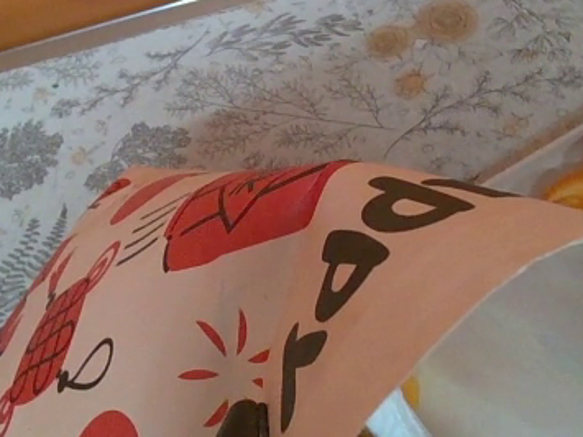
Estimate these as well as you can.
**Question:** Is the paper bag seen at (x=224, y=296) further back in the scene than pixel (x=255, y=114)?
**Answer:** no

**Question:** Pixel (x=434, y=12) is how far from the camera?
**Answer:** 428 mm

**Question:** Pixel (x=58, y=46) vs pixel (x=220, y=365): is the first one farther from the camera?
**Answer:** yes

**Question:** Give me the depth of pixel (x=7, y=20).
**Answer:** 492 mm

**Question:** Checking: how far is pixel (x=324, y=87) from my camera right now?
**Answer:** 417 mm

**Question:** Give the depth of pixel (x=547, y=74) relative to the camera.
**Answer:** 391 mm

